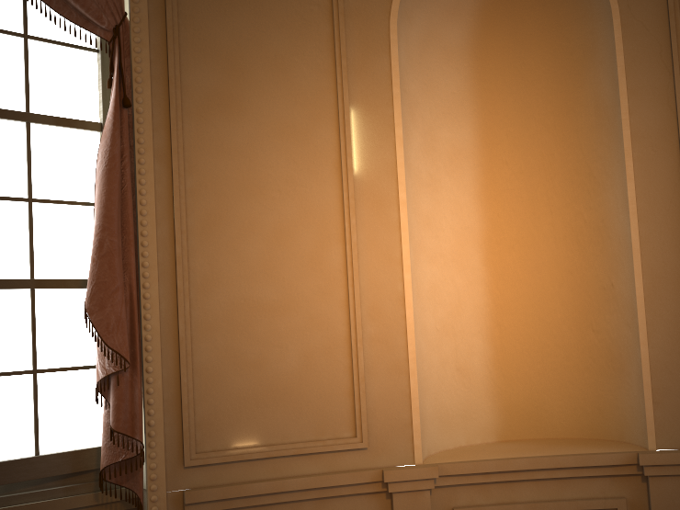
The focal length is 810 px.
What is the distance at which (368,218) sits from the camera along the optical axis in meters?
3.30

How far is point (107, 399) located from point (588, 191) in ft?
7.10

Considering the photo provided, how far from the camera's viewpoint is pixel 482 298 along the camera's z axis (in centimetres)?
370

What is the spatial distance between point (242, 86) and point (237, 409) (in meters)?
1.26

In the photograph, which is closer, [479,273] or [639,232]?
[639,232]

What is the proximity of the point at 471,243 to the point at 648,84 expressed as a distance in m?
1.04

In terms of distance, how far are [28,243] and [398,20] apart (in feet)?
5.60

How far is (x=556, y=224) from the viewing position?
3.66 meters

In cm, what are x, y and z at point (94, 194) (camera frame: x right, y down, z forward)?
(-96, -24, 330)

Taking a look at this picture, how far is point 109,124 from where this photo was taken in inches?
121

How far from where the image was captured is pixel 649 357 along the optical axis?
10.3 ft

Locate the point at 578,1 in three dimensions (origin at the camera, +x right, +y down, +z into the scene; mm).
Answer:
(1056, -1126, 3548)

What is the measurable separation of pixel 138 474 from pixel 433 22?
7.53 feet

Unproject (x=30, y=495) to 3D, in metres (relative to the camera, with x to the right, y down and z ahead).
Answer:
(-1.11, 0.87, 3.06)

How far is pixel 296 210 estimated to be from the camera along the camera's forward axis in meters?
3.27

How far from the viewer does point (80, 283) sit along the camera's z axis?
127 inches

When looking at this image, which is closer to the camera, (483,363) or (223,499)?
(223,499)

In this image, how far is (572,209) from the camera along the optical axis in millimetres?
3608

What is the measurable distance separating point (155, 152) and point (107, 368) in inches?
32.4

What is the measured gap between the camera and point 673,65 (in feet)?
10.5
